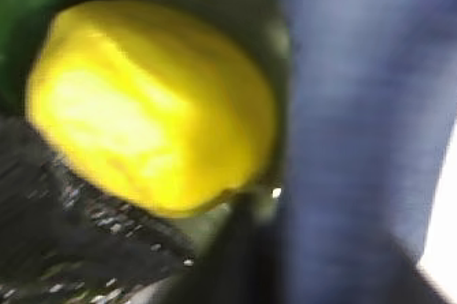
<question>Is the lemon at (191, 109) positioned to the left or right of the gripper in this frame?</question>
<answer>Should be left.</answer>
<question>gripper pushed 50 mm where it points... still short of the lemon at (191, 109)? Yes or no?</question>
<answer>no</answer>
